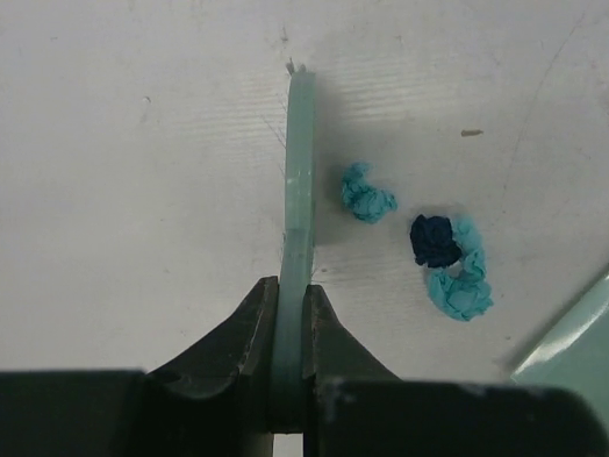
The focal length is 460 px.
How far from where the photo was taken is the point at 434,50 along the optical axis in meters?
0.263

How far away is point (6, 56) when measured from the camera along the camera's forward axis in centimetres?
30.5

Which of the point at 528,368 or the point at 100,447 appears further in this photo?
the point at 528,368

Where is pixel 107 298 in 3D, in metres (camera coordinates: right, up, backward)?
(-0.143, -0.051, -0.330)

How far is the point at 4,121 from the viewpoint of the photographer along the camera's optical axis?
0.315 meters

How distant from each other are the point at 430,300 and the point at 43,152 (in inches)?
11.02

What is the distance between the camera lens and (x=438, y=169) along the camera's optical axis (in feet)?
0.904

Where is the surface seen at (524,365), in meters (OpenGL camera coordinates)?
(0.143, -0.089, -0.291)

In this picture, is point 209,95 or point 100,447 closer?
point 100,447

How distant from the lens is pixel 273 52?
278 mm

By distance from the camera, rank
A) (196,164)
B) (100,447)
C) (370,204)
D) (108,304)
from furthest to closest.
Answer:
(108,304)
(196,164)
(370,204)
(100,447)

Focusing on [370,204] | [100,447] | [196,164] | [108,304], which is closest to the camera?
[100,447]

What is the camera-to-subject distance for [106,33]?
0.956ft

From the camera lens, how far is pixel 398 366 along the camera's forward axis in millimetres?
305

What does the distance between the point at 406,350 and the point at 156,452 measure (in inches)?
11.22

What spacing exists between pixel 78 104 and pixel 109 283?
12.4 cm

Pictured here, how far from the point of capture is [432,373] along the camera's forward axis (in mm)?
302

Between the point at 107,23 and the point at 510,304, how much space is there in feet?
1.015

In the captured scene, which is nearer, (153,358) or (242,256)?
(242,256)

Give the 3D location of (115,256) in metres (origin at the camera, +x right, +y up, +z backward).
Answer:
(-0.133, -0.020, -0.322)

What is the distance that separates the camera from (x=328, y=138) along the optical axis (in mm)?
282

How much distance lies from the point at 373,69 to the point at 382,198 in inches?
2.99

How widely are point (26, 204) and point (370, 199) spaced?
0.799 ft
